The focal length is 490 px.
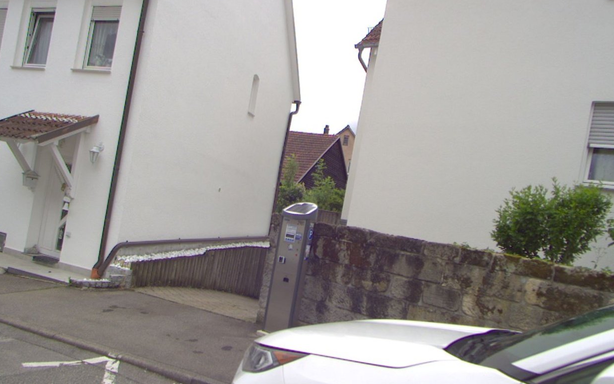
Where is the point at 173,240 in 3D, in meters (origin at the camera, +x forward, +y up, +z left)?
(10.76, -1.05, 2.99)

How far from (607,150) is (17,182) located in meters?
10.9

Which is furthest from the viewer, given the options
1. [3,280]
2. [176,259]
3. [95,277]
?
[176,259]

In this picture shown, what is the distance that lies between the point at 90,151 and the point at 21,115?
78.1 inches

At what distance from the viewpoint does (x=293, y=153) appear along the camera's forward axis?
1224 inches

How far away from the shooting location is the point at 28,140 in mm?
8437

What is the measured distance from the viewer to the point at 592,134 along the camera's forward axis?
7.63 meters

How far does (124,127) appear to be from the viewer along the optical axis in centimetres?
913

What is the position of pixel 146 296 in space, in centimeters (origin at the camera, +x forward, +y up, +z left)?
(814, -171, 275)

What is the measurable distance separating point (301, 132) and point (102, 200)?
24999mm

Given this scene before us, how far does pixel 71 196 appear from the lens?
946cm

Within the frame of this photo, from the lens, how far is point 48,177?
10167 mm

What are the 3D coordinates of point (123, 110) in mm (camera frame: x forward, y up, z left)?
(9391, 1490, 3554)

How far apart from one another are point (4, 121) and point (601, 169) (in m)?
10.6

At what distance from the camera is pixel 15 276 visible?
27.5 feet

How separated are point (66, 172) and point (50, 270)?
1851mm

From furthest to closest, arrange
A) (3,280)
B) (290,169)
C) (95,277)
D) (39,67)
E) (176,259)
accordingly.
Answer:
(290,169)
(39,67)
(176,259)
(95,277)
(3,280)

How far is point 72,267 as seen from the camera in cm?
931

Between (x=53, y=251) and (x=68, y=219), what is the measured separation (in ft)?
3.06

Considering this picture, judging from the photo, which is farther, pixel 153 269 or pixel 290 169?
pixel 290 169

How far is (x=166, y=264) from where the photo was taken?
951 cm

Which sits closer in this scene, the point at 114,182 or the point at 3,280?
the point at 3,280

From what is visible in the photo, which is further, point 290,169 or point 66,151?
point 290,169
